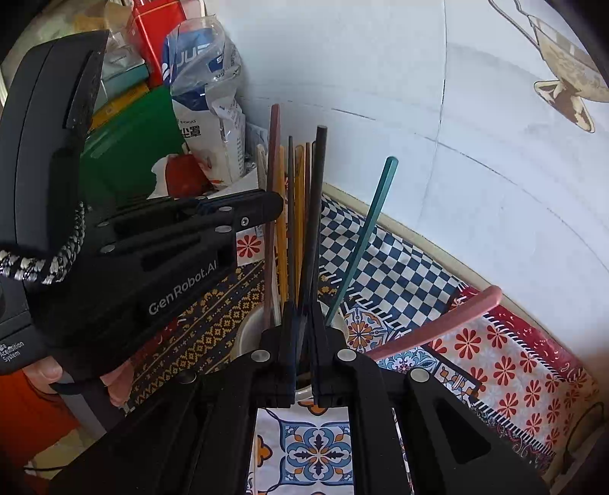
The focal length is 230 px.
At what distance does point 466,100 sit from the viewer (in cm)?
11.5

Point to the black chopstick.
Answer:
[318, 198]

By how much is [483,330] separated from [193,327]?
394 millimetres

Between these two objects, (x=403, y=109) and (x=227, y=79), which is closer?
(x=403, y=109)

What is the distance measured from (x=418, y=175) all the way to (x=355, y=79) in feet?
0.38

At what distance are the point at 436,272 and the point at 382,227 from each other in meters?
0.09

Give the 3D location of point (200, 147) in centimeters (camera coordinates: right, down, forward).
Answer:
(-12.2, -13.1, 25.7)

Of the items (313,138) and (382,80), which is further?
(313,138)

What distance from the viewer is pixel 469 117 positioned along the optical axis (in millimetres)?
124

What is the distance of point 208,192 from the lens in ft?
1.11

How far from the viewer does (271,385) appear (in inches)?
2.65

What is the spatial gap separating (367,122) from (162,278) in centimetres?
23.6

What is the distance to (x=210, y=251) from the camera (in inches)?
3.16

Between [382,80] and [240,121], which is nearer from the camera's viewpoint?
[382,80]

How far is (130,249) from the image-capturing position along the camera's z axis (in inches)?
2.81

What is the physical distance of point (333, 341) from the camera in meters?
0.09

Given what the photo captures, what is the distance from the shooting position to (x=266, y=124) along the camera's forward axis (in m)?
0.34

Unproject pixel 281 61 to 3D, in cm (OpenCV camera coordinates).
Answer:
(-1.9, -23.3, 21.8)
